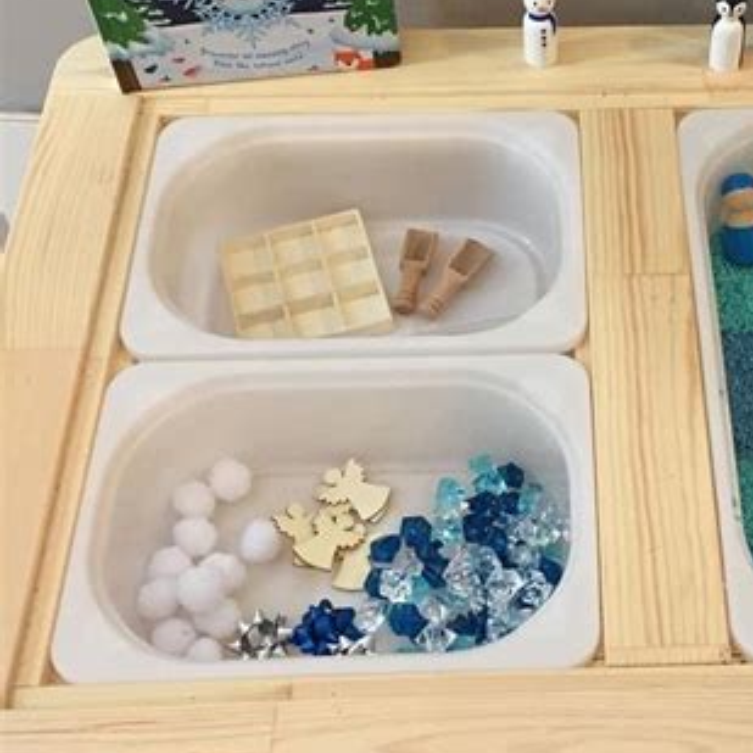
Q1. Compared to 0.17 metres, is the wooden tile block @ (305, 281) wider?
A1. Nope

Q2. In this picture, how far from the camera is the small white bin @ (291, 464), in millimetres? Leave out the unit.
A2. 1412

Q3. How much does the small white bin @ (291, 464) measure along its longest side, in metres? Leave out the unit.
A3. 0.352

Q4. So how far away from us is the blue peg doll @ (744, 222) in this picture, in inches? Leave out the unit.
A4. 57.8

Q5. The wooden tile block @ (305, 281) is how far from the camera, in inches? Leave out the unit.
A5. 57.9

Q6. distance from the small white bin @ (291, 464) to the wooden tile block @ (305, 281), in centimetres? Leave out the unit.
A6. 14.5

